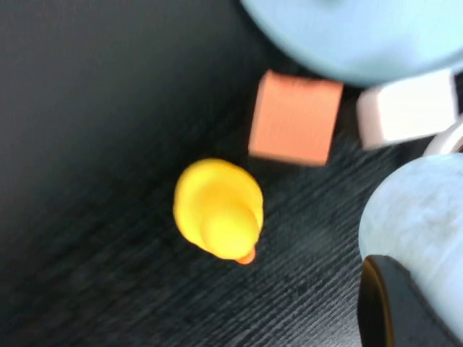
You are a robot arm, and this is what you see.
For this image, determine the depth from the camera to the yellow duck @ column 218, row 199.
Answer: Roughly 9.3 inches from the viewpoint.
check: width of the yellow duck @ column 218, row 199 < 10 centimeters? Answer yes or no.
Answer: yes
